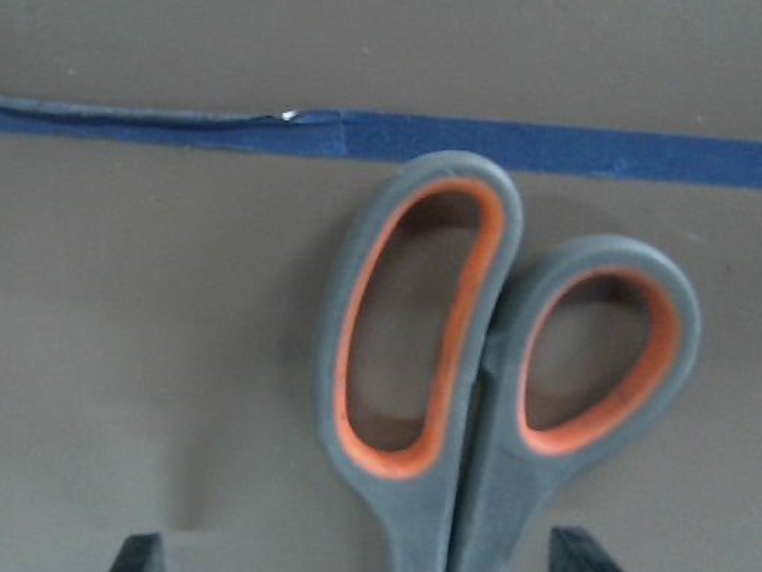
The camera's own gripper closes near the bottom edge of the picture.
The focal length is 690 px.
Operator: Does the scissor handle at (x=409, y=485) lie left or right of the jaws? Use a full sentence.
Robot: Relative to the end effector, the scissor handle at (x=409, y=485) falls on the right.
